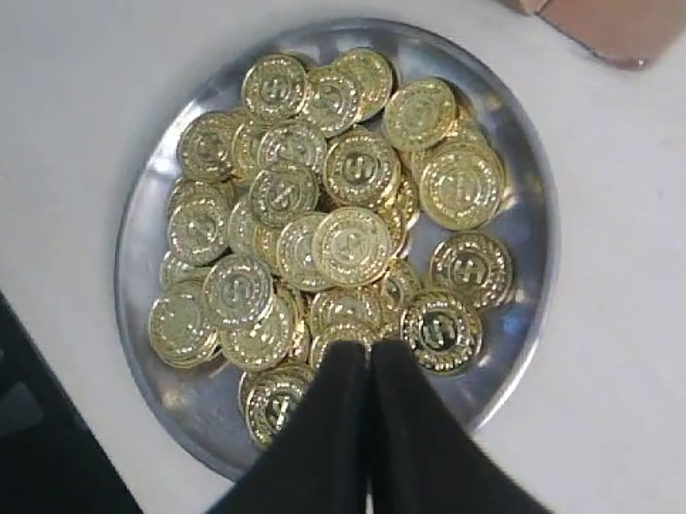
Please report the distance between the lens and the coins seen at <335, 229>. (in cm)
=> 29.9 centimetres.
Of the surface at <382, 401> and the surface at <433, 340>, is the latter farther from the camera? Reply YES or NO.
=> YES.
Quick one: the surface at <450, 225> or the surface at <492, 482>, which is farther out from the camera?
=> The surface at <450, 225>.
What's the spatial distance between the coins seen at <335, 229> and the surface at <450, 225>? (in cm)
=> 4.9 centimetres.
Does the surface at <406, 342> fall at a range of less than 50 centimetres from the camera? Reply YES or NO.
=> YES.
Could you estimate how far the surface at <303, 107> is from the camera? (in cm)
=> 31.9 centimetres.
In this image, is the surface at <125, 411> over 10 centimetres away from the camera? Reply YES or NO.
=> YES.
